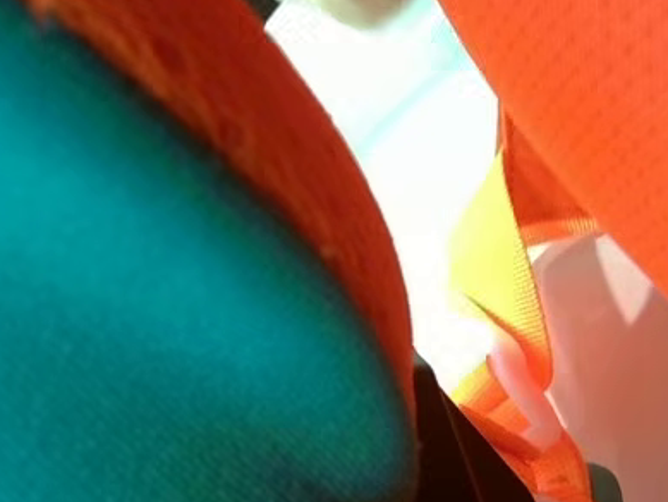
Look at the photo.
**Tell me how far into the scene the spot at 224,291 sits, measured from the camera. Report lengths in millimetres.**
53mm.

**Estimate how far from the lens the spot at 174,330 is. Report lengths in millimetres.**
52mm.

**Compute the depth of the spot at 81,301 in camera coordinates. Report lengths in millimetres.**
50mm.

**How far off is the spot at 291,456 from whoever took this picture, in millimetres?**
55mm.

**For this image, determine the depth of the spot at 241,461. Report lengths in millimetres.**
53mm.

